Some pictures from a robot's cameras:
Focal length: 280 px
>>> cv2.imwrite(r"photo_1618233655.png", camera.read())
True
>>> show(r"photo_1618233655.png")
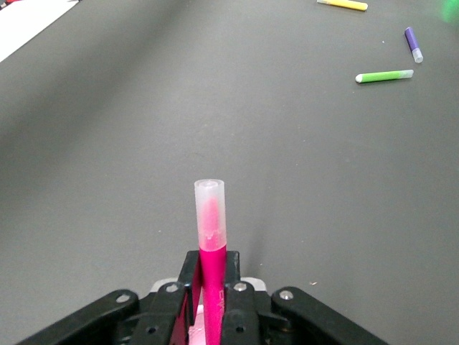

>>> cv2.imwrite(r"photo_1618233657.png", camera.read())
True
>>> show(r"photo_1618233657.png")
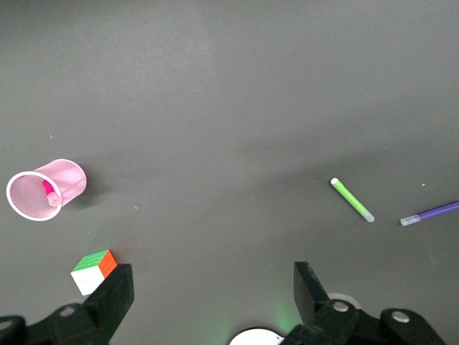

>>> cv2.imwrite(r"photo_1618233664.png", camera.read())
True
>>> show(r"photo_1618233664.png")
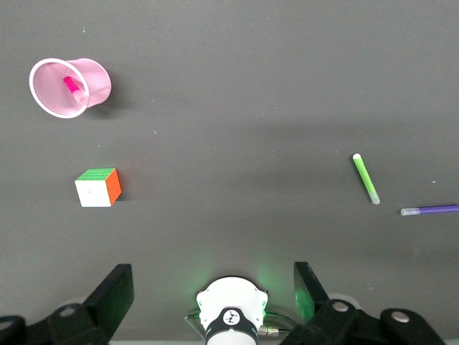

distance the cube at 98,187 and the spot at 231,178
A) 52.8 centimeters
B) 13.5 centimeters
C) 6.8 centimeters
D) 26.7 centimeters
D
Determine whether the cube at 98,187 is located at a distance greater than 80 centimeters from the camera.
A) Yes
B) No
B
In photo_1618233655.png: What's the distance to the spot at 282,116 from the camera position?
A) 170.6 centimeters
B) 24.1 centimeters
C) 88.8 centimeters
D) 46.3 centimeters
D
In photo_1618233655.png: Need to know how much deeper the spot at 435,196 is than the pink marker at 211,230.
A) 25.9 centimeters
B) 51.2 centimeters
A
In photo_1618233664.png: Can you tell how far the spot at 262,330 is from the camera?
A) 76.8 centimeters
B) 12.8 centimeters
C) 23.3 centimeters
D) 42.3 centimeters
A
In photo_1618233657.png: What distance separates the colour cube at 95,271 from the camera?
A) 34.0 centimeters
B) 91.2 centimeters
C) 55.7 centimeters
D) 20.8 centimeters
C
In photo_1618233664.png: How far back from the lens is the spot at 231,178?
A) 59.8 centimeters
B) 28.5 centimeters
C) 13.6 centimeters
A
